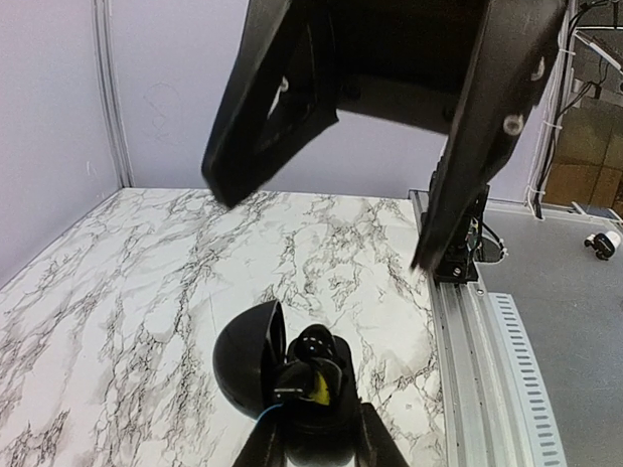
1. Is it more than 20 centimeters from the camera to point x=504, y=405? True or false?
True
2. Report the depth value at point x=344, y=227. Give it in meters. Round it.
0.58 meters
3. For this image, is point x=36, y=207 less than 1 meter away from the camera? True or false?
True
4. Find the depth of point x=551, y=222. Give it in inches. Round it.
24 inches
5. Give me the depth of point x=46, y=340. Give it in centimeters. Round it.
35 centimeters
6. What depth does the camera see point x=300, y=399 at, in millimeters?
74 millimeters
